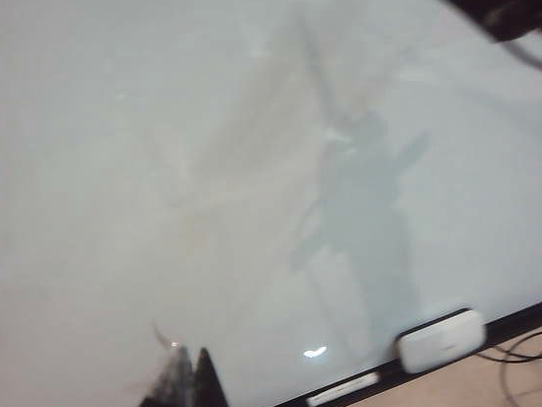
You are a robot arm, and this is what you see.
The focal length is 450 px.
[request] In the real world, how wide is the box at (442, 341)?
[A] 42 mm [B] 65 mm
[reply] [B]
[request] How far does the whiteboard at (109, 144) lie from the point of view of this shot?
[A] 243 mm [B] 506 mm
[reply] [B]
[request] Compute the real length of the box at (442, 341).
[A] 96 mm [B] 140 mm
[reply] [B]
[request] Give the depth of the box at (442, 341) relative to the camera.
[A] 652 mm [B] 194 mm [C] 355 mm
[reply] [A]
